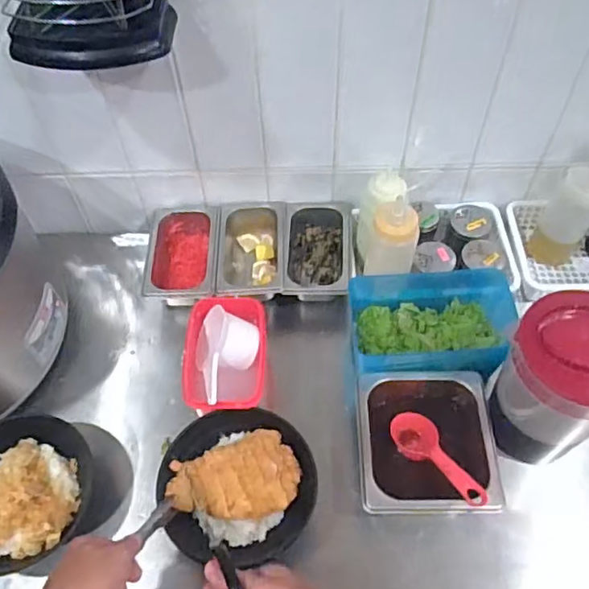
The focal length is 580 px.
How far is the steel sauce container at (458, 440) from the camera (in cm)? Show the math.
Edge pixels: (358, 443), (494, 443)
True span ≈ 17.1 cm
Span in pixels = 494 - 358 = 136 px
Distance from the camera = focal length · true span / span in pixels = 580 · 17.1 / 136 = 72.9 cm
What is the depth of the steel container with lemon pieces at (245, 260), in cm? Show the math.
Edge pixels: (250, 203), (250, 295)
True span ≈ 14.4 cm
Span in pixels = 295 - 203 = 92 px
Distance from the camera = focal length · true span / span in pixels = 580 · 14.4 / 92 = 90.8 cm
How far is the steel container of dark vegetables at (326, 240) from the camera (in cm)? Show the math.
Edge pixels: (317, 203), (317, 301)
True span ≈ 15.2 cm
Span in pixels = 301 - 203 = 98 px
Distance from the camera = focal length · true span / span in pixels = 580 · 15.2 / 98 = 90.0 cm
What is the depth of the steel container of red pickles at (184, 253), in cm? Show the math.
Edge pixels: (180, 210), (180, 297)
True span ≈ 13.5 cm
Span in pixels = 297 - 210 = 87 px
Distance from the camera = focal length · true span / span in pixels = 580 · 13.5 / 87 = 90.0 cm
